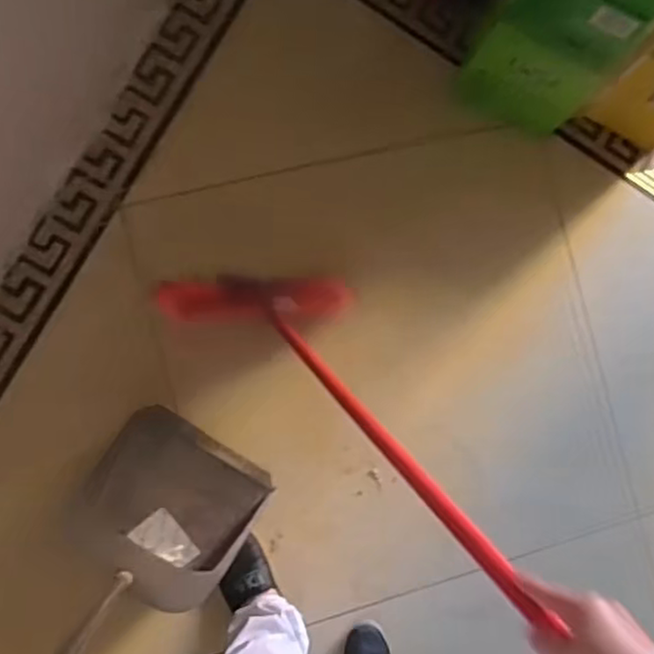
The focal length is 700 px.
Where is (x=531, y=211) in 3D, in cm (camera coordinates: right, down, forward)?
(40.9, -21.8, 143.8)

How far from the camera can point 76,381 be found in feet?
4.17

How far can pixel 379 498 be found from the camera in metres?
1.24

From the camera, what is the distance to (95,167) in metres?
1.29

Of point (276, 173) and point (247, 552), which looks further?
point (276, 173)

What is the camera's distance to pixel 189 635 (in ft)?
3.91

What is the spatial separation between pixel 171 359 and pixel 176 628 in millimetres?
476

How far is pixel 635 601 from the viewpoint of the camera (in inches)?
50.42

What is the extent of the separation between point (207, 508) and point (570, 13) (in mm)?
966

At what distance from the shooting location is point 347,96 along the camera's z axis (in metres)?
1.49

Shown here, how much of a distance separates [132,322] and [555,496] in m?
0.86

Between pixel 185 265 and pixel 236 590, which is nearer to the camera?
pixel 236 590

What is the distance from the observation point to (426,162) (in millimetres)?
1495

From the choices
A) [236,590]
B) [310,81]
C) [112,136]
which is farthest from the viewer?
[310,81]

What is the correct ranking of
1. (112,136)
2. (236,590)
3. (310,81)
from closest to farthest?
(236,590) → (112,136) → (310,81)

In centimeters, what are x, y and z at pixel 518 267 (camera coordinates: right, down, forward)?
(38.8, -10.9, 144.2)

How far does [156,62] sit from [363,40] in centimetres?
39.4

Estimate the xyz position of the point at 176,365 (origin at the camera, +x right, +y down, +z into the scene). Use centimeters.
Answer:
(-26.3, 7.6, 124.5)

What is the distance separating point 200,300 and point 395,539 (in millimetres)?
540

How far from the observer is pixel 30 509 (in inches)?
47.82

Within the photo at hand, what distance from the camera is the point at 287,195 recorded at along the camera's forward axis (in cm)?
152.3

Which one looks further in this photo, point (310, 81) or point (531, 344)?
point (310, 81)

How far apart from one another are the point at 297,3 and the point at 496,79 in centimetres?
40.1
